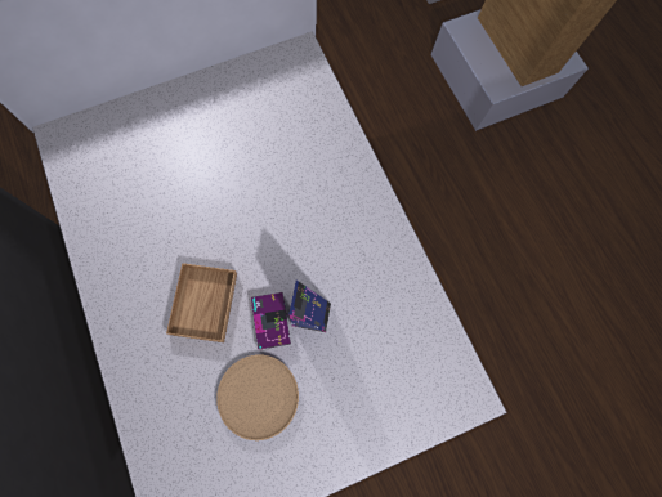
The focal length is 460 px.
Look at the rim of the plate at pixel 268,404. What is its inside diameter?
18 cm
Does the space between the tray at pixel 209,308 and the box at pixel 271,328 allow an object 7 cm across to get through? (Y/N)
N
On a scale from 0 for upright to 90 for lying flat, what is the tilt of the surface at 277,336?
90 degrees
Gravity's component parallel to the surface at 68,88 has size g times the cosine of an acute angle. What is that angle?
0 degrees
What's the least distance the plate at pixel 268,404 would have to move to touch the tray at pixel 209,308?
6 cm
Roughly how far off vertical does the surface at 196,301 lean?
90 degrees
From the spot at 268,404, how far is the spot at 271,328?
17 cm
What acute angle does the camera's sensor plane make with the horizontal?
17 degrees
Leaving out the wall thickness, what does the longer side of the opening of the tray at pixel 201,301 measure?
17 cm
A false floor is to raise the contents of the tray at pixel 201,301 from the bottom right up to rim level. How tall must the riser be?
3 cm
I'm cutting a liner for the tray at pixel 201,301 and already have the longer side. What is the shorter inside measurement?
13 cm
